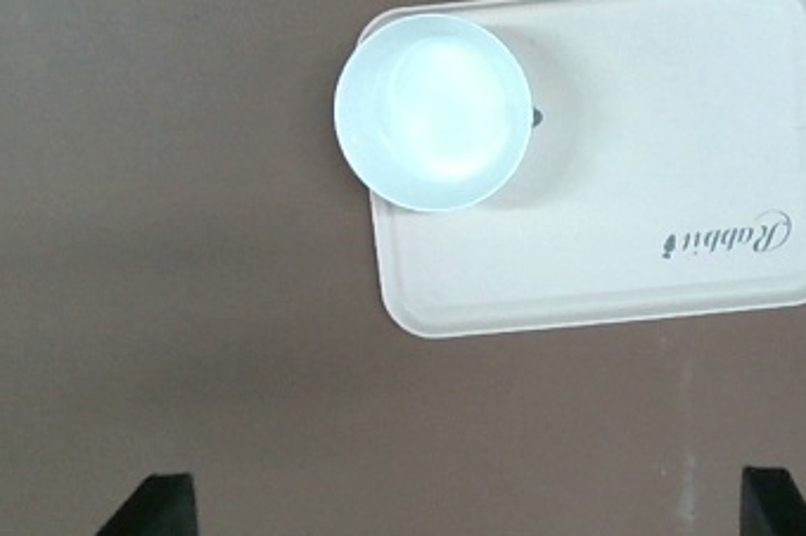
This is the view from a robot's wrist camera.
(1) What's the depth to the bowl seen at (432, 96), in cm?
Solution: That's 58.5 cm.
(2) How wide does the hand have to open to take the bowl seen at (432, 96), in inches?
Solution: 4.7 in
